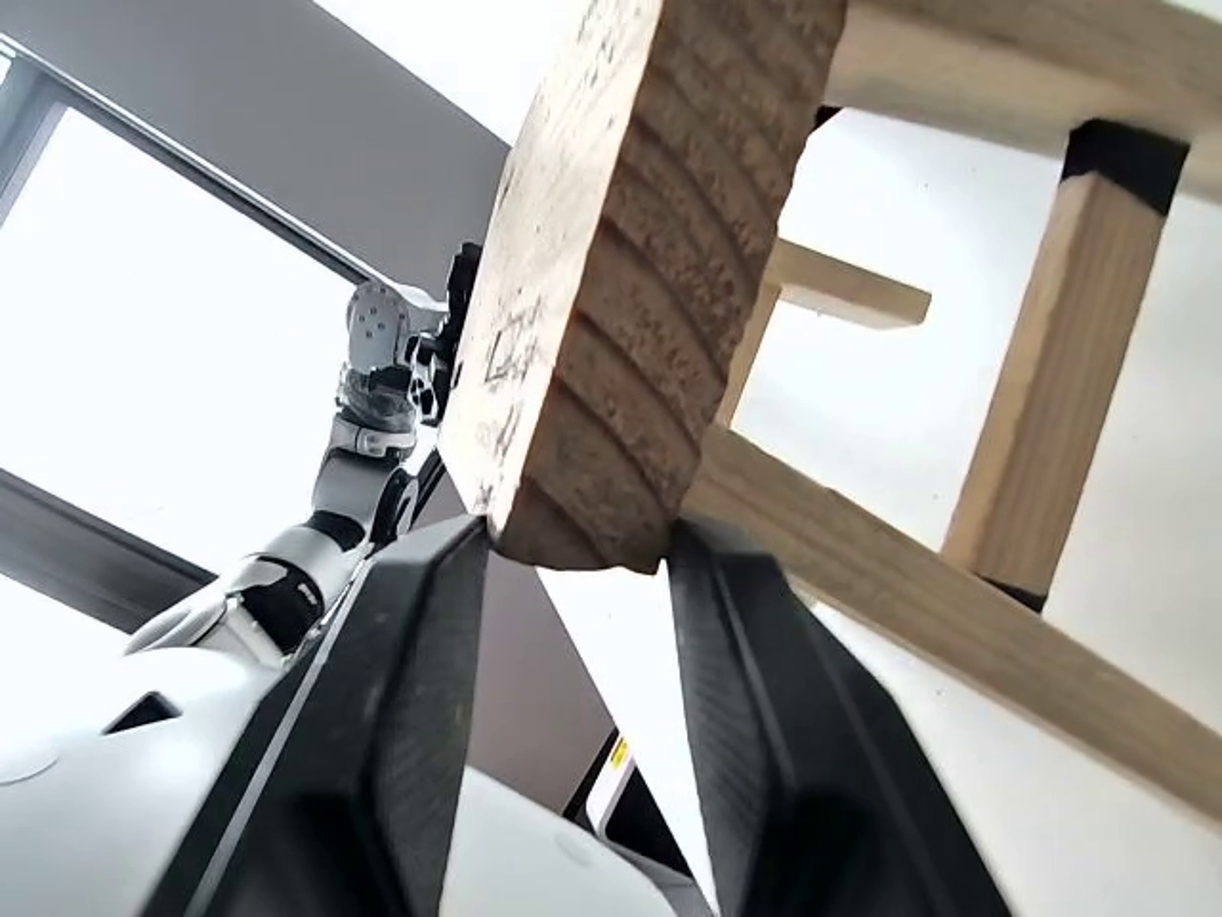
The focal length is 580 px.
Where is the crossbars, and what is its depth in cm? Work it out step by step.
Position in the image: (900, 583)
Opposite edges: (942, 667), (990, 587)
Span in the image = √((990 - 942)² + (667 - 587)²) = 93 px
Real span ≈ 1.9 cm
Distance = focal length × real span / span in the image = 580 × 1.9 / 93 = 11.8 cm
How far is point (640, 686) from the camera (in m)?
0.466
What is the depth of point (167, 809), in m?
0.183
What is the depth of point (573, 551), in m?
0.089
